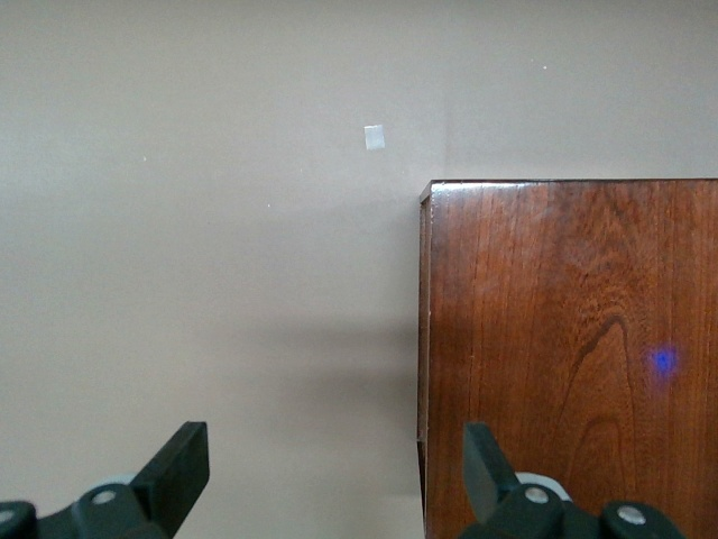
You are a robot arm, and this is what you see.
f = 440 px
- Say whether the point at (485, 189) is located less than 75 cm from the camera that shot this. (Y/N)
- Y.
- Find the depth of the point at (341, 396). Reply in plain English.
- The range from the camera to the point at (341, 396) is 60.6 cm.
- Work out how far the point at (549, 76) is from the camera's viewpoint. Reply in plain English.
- The point at (549, 76) sits 54.0 cm from the camera.
